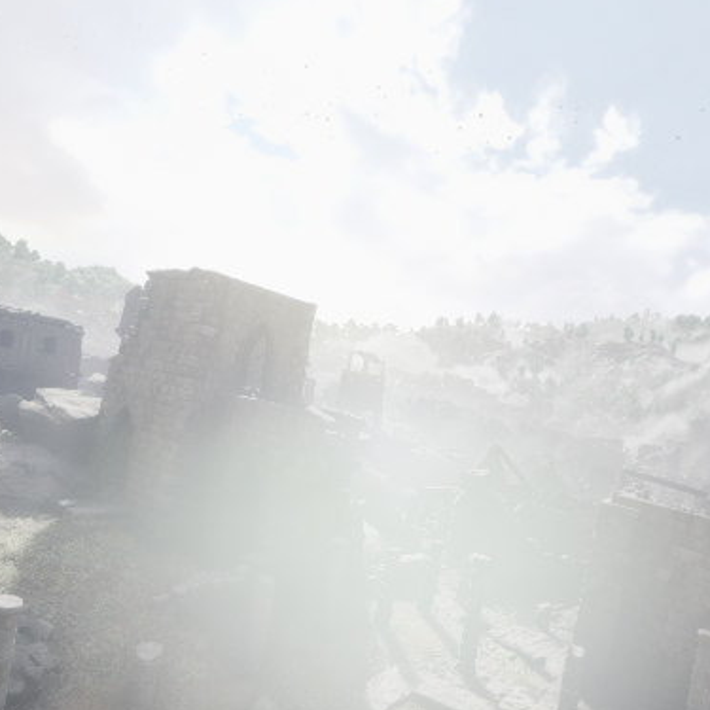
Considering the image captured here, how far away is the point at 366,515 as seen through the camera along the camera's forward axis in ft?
120

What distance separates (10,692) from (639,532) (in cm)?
1843

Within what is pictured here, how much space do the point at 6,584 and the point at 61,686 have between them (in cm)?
400

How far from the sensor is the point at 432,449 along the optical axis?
60634 mm

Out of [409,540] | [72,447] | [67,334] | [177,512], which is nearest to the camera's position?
[177,512]

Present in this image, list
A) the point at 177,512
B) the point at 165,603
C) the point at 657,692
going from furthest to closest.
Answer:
1. the point at 177,512
2. the point at 657,692
3. the point at 165,603

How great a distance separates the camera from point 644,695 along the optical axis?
752 inches

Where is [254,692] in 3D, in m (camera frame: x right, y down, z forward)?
(-2.62, 8.93, 15.60)

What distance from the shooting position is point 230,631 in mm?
17899

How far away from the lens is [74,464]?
87.4 feet

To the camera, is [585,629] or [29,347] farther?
[29,347]

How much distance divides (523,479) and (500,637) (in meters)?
22.3

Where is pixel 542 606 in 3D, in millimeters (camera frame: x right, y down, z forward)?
(8232, 11117, 25634)

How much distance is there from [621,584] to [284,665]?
11391mm

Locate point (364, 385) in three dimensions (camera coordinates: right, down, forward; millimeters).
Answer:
(1107, 3505, 64731)

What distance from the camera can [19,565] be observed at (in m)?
17.7

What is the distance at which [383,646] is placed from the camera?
20.0 m

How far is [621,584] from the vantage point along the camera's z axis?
64.6 feet

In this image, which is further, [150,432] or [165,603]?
[150,432]

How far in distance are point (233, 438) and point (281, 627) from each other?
7186mm

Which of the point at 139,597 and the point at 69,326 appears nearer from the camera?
the point at 139,597

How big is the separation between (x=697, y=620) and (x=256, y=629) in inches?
548

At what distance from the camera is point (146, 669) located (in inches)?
538
